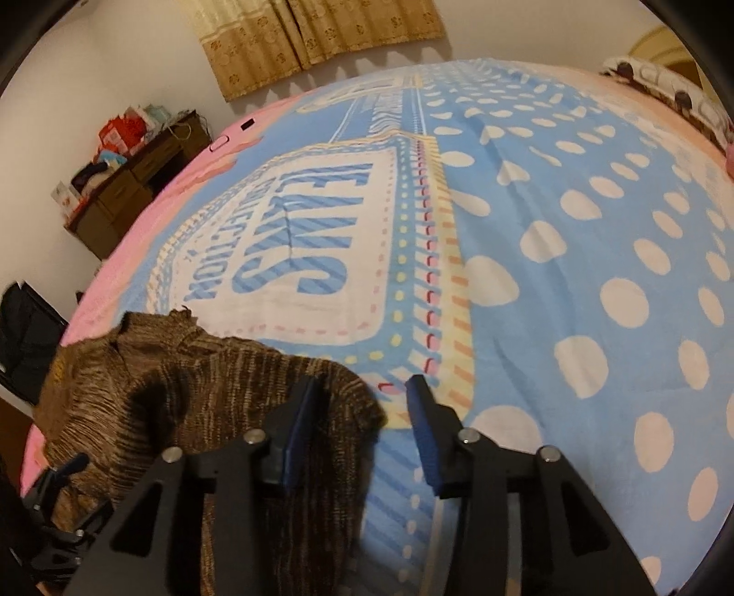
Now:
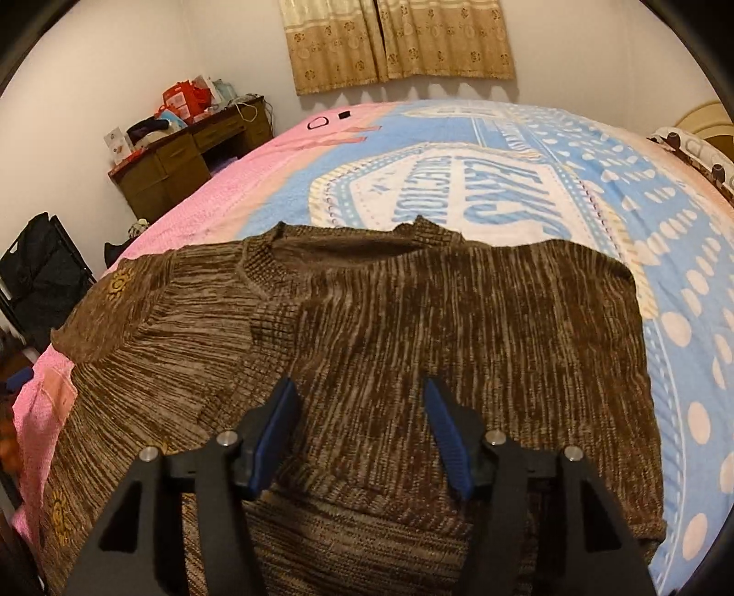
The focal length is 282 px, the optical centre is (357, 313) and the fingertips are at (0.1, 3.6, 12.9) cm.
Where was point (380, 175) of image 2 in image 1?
[204, 229]
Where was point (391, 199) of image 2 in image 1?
[193, 268]
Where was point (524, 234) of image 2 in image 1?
[267, 302]
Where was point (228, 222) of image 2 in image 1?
[109, 307]
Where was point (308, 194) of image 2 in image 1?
[151, 269]
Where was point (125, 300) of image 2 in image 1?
[62, 388]
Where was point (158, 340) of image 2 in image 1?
[77, 423]
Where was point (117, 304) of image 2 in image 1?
[59, 390]
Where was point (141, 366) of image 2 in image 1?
[72, 443]
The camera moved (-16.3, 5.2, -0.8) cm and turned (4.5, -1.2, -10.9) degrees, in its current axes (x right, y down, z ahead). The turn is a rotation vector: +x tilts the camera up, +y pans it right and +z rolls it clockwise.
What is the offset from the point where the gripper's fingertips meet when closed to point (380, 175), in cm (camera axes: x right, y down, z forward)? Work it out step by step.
Match in image 1: (204, 229)
Lens distortion: too large to triangulate
Estimated depth ≈ 27.5 cm
Right of the camera ≈ 2.4 cm
Down from the camera ≈ -14.8 cm
Offset = (right, down, depth) − fingertips = (2.4, -14.8, 27.5) − (0.1, 3.6, 12.9) = (2.3, -18.4, 14.6) cm
Is that point where the fingertips would close? no
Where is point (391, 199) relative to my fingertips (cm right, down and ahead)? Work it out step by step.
Match in image 1: (193, 268)
Lens distortion: too large to triangulate
Estimated depth ≈ 22.9 cm
Right of the camera ≈ 2.9 cm
Down from the camera ≈ -9.9 cm
Offset = (right, down, depth) − fingertips = (2.9, -9.9, 22.9) − (0.1, 3.6, 12.9) = (2.8, -13.5, 10.0) cm
Is that point where the fingertips would close? no
